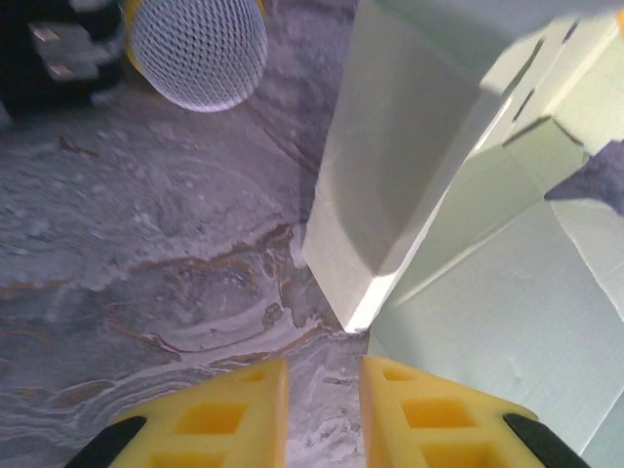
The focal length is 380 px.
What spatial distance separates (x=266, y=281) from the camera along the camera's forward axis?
0.150 m

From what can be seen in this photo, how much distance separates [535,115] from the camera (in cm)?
23.6

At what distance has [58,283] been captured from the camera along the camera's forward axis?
0.124 metres

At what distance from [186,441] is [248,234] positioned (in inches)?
3.97

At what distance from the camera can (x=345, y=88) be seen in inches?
3.79

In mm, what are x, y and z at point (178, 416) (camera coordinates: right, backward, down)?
(-23, -64, 31)

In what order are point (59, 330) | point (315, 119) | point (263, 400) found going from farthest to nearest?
point (315, 119) > point (59, 330) > point (263, 400)

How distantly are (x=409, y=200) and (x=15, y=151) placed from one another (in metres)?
0.135

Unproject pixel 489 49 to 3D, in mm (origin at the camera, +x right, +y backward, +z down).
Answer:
(30, -65, -32)

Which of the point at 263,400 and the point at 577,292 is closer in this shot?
the point at 263,400

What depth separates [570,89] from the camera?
0.231m

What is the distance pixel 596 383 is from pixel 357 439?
0.140 metres

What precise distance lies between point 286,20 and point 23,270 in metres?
0.165

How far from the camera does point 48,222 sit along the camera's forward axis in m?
0.128

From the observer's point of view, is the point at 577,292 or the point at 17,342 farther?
the point at 577,292

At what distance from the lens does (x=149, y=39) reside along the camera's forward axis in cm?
12.3

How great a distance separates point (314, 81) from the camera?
0.192 m

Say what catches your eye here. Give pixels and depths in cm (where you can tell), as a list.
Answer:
- flat panel [507, 322]: 18.7 cm
- grey mesh ball [198, 49]
